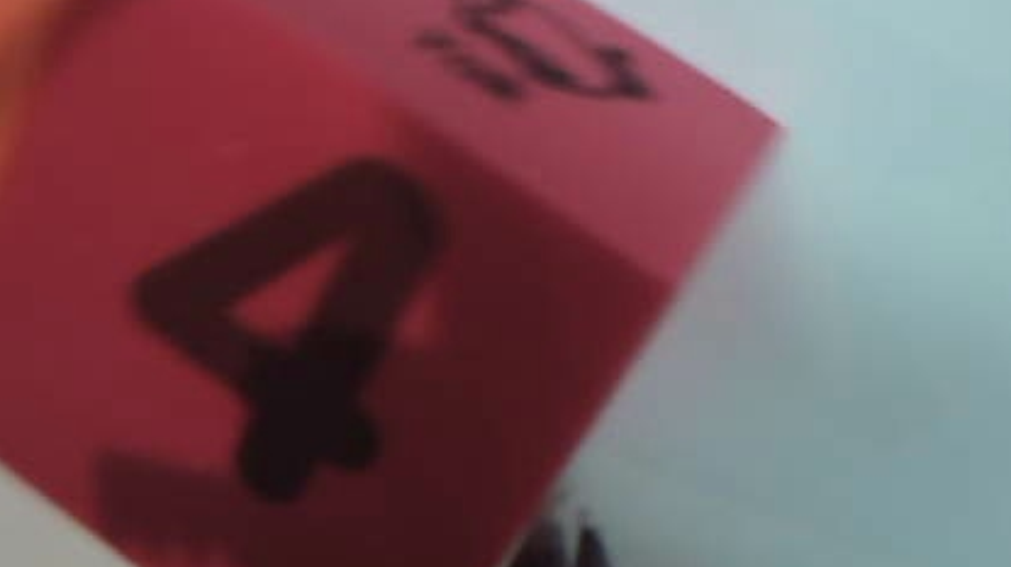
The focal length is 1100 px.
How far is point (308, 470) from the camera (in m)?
0.088
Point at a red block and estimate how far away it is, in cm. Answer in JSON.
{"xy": [356, 205], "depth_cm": 8.2}
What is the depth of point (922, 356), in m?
0.127
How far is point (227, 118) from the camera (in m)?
0.083
